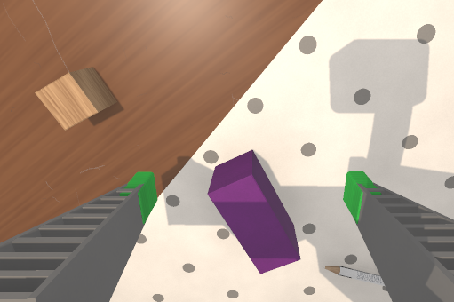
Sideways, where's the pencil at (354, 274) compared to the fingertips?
Right: 8.0 cm
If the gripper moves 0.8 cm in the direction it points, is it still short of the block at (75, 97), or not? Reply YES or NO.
YES
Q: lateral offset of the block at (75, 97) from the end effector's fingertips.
Left: 9.0 cm
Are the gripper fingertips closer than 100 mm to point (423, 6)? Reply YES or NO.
NO
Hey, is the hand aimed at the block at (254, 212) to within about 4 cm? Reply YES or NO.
YES
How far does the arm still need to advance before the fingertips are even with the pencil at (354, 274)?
Roughly 3.6 cm
